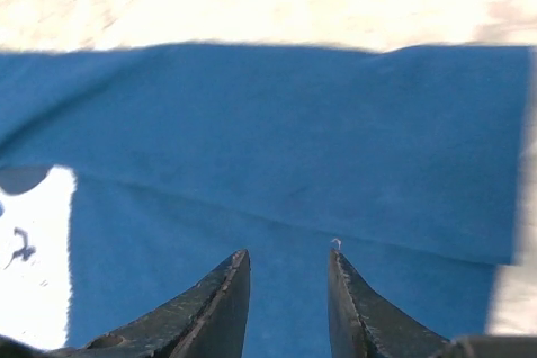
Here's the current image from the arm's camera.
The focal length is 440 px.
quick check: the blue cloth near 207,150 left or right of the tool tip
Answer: Left
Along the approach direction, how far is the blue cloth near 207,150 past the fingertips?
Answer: Approximately 10.0 centimeters
